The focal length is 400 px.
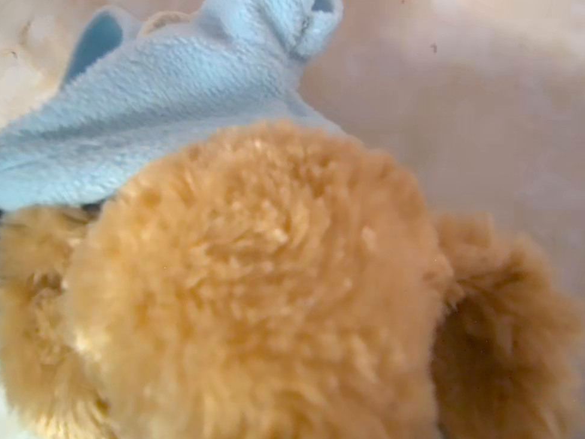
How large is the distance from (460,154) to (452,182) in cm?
1.1

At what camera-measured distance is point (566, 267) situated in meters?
0.15

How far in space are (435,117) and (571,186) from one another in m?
0.05

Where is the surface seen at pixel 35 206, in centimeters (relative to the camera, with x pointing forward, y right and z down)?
(9.1, -6.0, -0.3)

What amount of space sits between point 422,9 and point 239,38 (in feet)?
0.31

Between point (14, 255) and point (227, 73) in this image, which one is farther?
point (227, 73)

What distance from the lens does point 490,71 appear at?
158mm

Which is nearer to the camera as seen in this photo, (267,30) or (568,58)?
(267,30)

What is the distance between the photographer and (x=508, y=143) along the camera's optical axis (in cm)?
15.5

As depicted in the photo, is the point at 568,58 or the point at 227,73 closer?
the point at 227,73

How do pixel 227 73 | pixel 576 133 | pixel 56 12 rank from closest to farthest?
1. pixel 227 73
2. pixel 576 133
3. pixel 56 12

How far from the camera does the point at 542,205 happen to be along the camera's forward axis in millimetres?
151

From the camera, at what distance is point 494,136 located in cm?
15.7

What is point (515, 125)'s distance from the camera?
0.15 m

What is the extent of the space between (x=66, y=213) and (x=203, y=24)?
0.07 m

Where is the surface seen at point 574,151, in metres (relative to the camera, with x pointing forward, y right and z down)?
(0.148, 0.100, -0.024)

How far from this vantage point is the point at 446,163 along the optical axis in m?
0.16

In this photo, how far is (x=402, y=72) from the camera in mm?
169

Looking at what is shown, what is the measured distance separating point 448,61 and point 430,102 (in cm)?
1.7

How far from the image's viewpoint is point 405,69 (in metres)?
0.17

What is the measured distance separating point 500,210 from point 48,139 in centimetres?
15.0

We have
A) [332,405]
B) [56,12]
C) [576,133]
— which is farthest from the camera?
[56,12]

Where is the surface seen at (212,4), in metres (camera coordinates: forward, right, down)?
(0.119, -0.025, -0.064)
